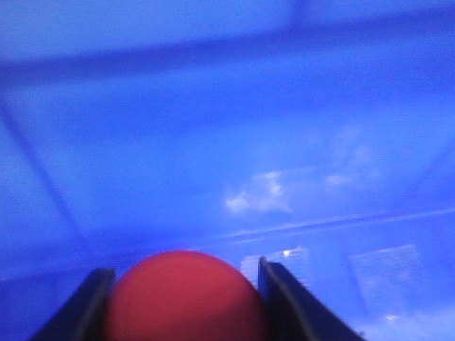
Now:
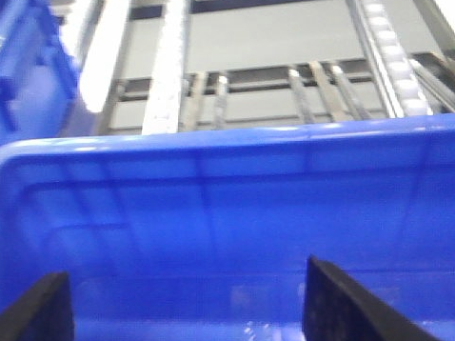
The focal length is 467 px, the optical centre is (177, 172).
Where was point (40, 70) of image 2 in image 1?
out of view
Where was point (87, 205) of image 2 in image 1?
out of view
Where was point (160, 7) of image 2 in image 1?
out of view
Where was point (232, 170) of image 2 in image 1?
[75, 27]
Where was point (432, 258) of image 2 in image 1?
out of view
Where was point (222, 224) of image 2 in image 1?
[77, 174]
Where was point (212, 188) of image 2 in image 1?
[28, 89]
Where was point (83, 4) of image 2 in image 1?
out of view
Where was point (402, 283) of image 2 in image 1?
[409, 229]
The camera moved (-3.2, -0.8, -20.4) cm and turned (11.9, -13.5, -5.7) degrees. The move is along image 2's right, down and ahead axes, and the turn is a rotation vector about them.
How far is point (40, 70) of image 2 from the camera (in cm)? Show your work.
Match in image 1: out of view, so can't triangulate
Depth ≈ 52.6 cm
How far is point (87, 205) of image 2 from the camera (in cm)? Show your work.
Match in image 1: out of view, so can't triangulate
Depth ≈ 35.0 cm
